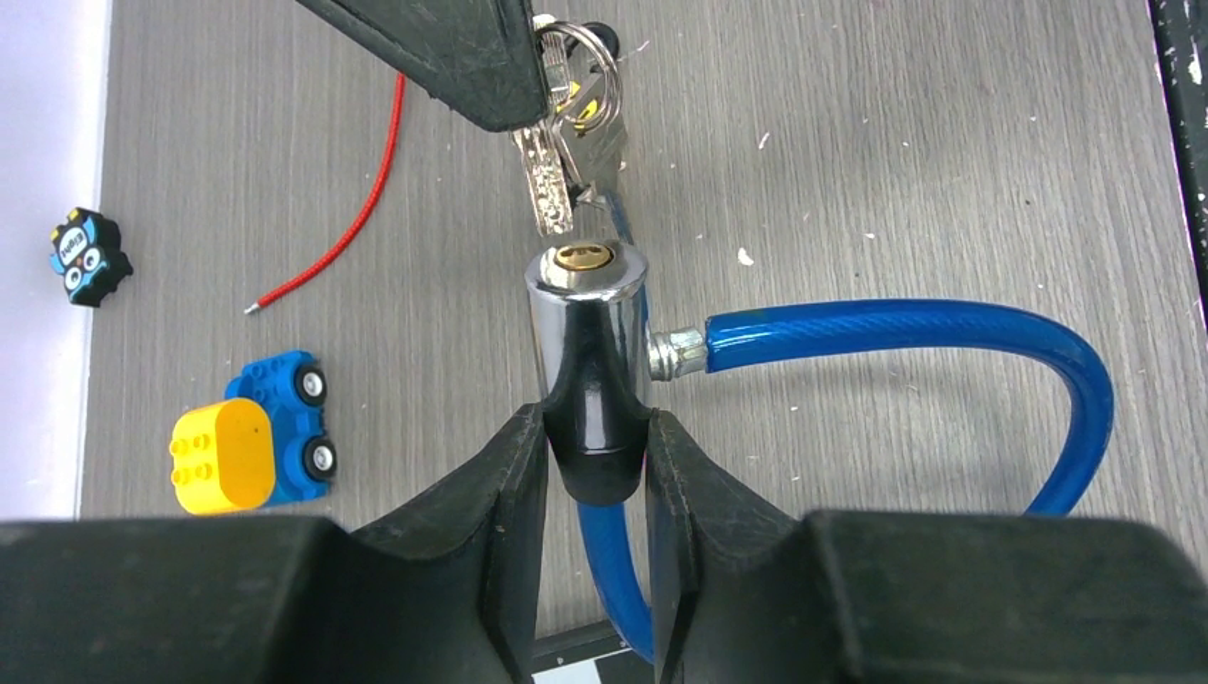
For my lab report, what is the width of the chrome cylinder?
0.022 metres
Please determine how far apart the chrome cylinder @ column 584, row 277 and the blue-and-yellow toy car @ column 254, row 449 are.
0.319 metres
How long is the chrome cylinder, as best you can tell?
0.058 metres
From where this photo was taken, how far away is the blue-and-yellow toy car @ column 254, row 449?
0.355 metres
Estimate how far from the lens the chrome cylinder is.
0.117 metres
